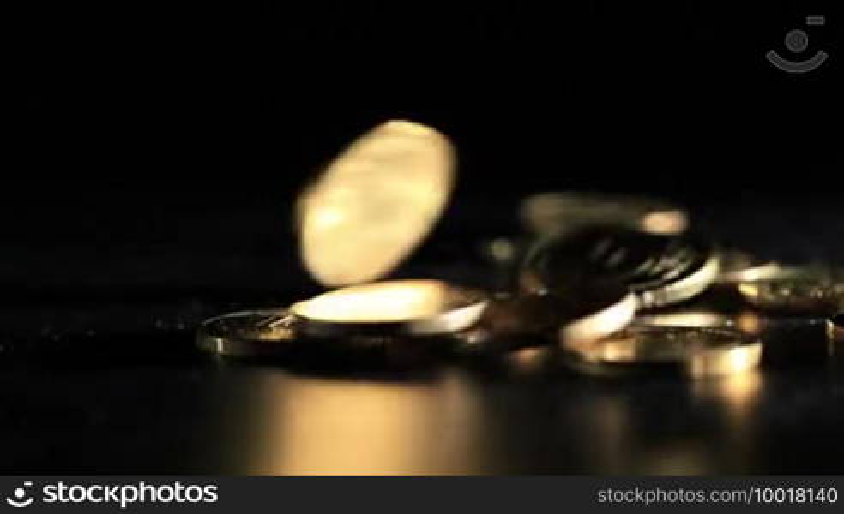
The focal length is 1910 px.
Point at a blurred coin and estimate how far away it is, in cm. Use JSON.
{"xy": [668, 352], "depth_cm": 23.5}
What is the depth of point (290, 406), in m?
0.22
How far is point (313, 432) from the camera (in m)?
0.21
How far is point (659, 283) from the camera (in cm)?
27.7
